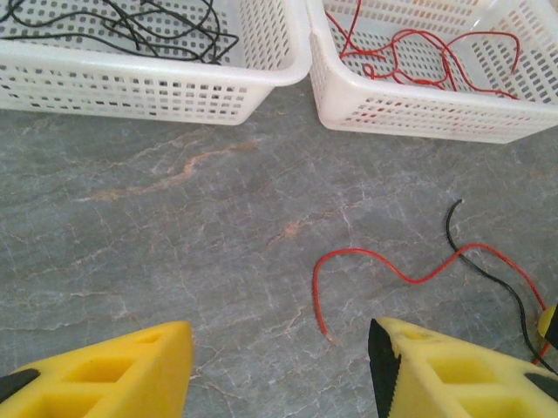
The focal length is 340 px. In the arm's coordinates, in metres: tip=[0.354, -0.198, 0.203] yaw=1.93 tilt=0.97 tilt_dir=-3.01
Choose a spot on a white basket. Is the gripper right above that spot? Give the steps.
White basket: pixel (353, 102)
Where the gripper would land: (202, 369)
Gap right in the image: about 0.109 m
Gap up in the image: about 0.225 m
Image right, in the arm's axes = (cos(yaw), sin(yaw)) = (cos(1.93), sin(1.93)) = (-0.352, 0.936)
Image up, in the arm's axes = (-sin(yaw), cos(yaw)) = (-0.936, -0.352)
Move = gap right * image right + gap up * image up = 0.109 * (-0.352, 0.936) + 0.225 * (-0.936, -0.352) = (-0.249, 0.023) m
Goal = tip + move = (0.354, -0.198) + (-0.249, 0.023) = (0.105, -0.175) m
Length of the move = sqrt((-0.249)^2 + 0.023^2) = 0.250 m
Lined up (within 0.02 m)? 0.250 >= 0.02, so no
